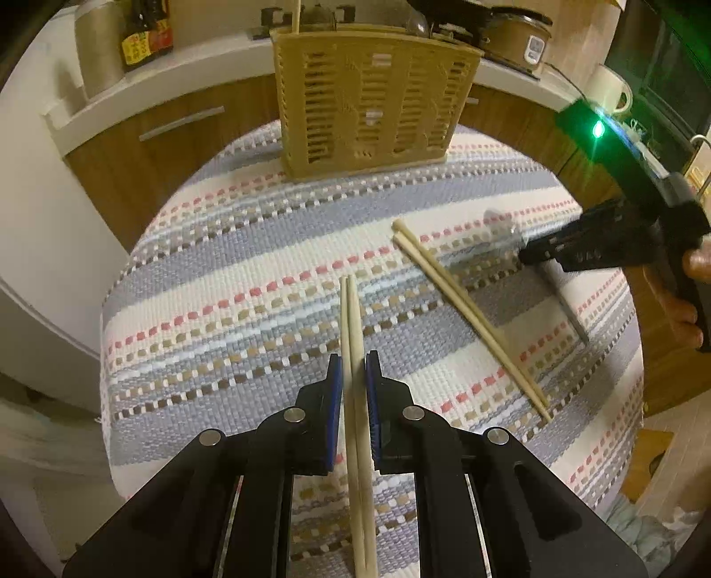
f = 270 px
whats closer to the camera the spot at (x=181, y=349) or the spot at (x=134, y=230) spot at (x=181, y=349)
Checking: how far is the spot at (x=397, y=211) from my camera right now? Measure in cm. 23.7
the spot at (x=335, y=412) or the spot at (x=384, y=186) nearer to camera spot at (x=335, y=412)
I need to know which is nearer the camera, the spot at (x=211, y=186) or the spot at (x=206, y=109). spot at (x=211, y=186)
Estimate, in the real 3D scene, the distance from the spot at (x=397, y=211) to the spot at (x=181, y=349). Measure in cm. 21.1
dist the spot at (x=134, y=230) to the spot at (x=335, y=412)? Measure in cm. 56.1
